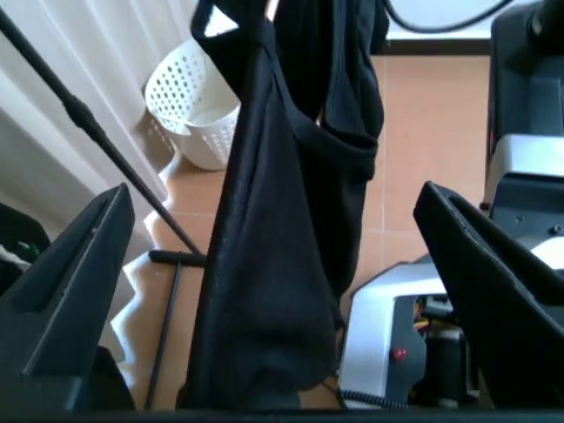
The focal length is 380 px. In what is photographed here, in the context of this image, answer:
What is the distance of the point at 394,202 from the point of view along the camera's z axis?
53.56 inches

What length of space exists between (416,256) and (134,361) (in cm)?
97.4

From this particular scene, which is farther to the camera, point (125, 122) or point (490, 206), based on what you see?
point (125, 122)

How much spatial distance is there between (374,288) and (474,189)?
618 millimetres

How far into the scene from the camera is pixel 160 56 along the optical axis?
1295 mm

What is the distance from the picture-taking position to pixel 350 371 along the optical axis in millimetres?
910

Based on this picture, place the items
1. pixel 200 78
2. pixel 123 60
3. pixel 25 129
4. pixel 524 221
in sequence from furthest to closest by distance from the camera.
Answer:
pixel 200 78
pixel 123 60
pixel 25 129
pixel 524 221

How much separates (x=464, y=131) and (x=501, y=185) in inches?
44.34

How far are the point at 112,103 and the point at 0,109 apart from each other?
0.435 metres

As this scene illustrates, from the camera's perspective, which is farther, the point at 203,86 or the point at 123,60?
the point at 203,86

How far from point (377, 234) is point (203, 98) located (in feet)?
2.831

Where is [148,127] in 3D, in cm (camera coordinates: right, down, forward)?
(-46.4, -29.2, 129.0)

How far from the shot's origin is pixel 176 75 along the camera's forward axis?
1.395m

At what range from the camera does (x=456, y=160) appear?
1406mm

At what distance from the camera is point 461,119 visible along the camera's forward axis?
1.479 m

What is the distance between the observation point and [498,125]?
471 millimetres

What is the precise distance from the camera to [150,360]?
120.1cm

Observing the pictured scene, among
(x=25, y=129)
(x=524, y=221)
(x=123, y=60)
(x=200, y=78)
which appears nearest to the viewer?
(x=524, y=221)

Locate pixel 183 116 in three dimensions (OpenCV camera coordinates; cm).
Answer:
(-39.5, -37.9, 150.1)

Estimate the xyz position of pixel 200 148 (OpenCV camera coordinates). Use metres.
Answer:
(-0.296, -0.226, 1.353)

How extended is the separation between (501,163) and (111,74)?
0.983m

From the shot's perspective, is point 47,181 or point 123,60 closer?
point 47,181

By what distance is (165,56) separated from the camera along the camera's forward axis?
1.323 meters
